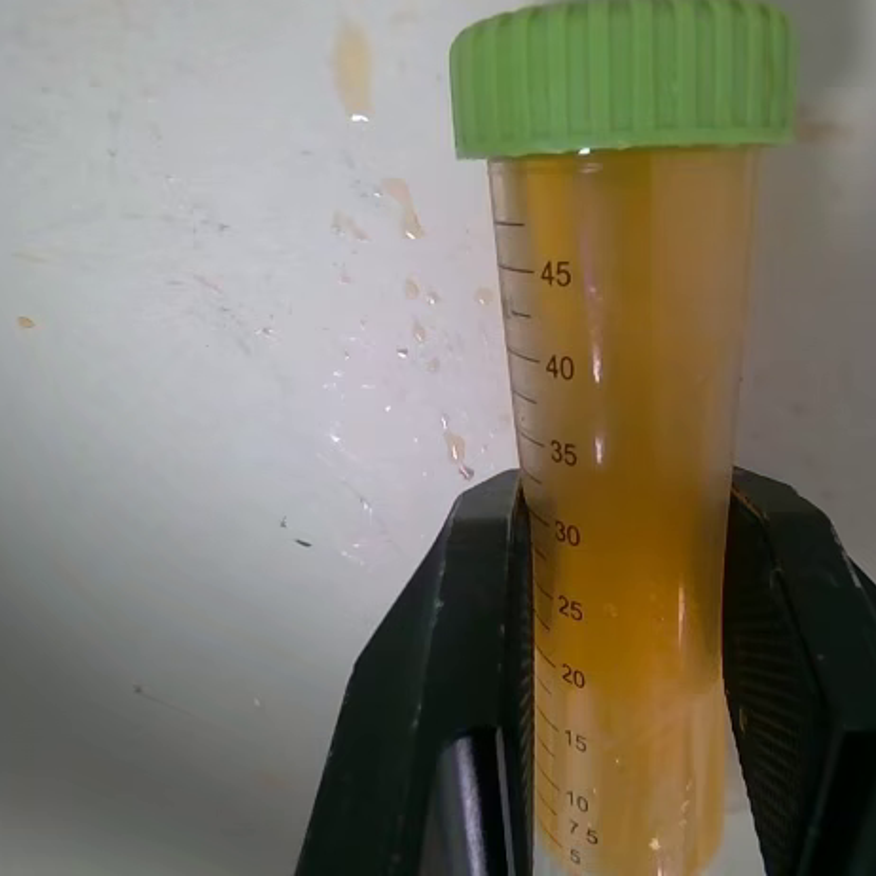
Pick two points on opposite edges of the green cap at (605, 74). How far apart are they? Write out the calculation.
Real span ≈ 3.1 cm
Opposite edges: (451, 82), (794, 65)
Span in the image = √((794 − 451)² + (82 − 65)²) = 343 px
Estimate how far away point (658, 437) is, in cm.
7.5
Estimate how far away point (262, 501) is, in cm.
11.8
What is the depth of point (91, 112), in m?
0.101
